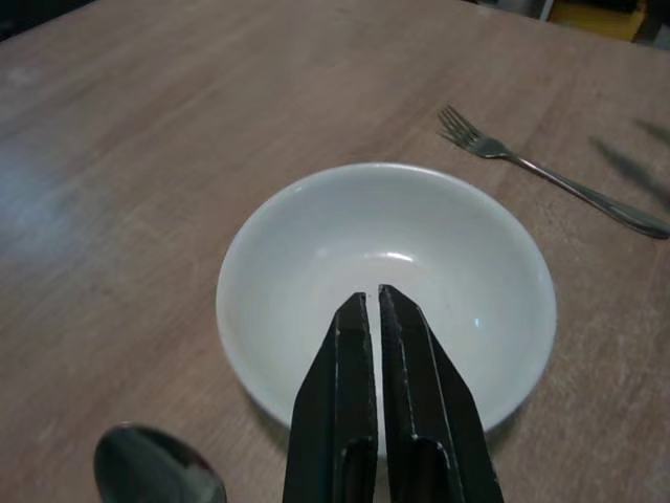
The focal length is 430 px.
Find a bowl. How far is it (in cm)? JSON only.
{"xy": [354, 227], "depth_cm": 24.3}
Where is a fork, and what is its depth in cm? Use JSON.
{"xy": [459, 131], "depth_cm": 33.5}
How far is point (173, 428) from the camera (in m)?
0.193
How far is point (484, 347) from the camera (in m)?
0.210
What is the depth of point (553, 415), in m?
0.197
